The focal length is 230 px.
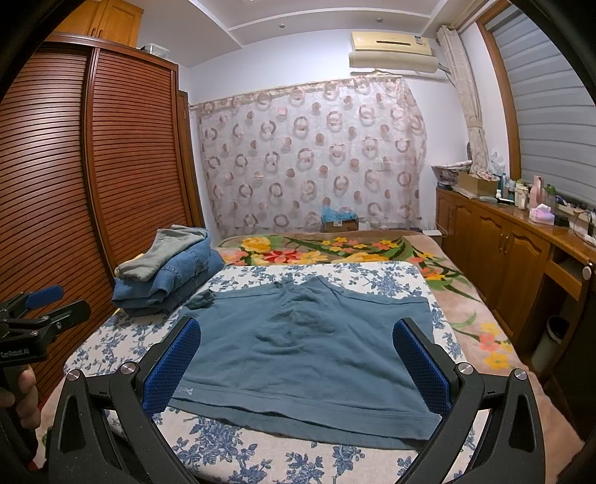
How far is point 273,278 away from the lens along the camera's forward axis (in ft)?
1.565

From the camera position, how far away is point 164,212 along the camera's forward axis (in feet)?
3.792

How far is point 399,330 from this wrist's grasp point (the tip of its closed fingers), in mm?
56

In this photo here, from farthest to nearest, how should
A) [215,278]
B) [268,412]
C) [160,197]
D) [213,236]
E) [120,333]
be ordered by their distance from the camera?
[213,236]
[160,197]
[215,278]
[120,333]
[268,412]

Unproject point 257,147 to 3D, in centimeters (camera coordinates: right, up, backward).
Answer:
(-37.2, 104.0, -202.5)

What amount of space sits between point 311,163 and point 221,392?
2061mm

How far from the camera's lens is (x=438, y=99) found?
152.2cm

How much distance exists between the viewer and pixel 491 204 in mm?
1104

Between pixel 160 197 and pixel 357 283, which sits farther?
pixel 160 197

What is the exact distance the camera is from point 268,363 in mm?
264

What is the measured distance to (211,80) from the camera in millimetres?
1830

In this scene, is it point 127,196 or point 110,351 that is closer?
point 110,351

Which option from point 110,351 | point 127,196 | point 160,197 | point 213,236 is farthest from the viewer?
point 213,236

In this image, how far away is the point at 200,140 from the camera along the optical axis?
2077 millimetres

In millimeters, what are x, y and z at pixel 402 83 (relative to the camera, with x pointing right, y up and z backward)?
(986, 1598, -1537)

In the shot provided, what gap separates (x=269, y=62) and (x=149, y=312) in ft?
7.913

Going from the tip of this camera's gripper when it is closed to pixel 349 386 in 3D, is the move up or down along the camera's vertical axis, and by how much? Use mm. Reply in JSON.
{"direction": "down", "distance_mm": 103}

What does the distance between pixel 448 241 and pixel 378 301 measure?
72.93 inches

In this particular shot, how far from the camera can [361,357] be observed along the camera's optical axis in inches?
9.76

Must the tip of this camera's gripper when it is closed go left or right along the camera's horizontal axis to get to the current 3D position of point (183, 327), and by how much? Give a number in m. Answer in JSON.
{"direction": "left", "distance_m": 0.053}

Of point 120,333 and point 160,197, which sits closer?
point 120,333

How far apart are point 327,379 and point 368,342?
0.253 feet

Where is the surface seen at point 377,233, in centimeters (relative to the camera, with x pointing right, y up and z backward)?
(53.6, 14.5, -147.1)

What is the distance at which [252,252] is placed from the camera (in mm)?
1345

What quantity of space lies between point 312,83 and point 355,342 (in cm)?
223.7

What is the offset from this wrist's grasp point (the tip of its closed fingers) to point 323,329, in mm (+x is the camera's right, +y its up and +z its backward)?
(36, -64, -175)

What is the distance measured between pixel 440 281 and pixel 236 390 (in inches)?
34.32
